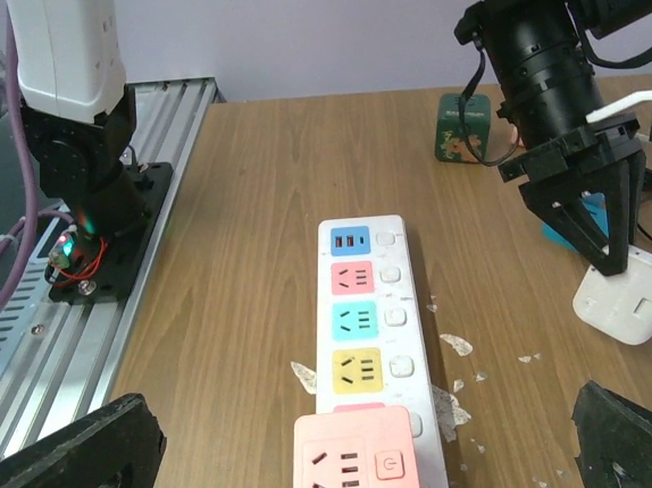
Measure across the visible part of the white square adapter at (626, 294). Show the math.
Actual span ≈ 6.5 cm
Edge pixels: (606, 332), (649, 253)
Span in pixels = √((649 - 606)² + (332 - 253)²) = 90 px
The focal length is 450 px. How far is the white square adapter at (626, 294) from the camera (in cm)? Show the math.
Distance = focal length · actual span / span in pixels = 450 · 6.5 / 90 = 32.5 cm
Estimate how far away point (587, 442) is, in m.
0.09
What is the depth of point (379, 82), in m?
0.67
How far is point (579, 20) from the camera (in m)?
0.28
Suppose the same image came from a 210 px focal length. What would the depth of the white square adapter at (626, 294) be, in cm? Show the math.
Distance = focal length · actual span / span in pixels = 210 · 6.5 / 90 = 15.2 cm
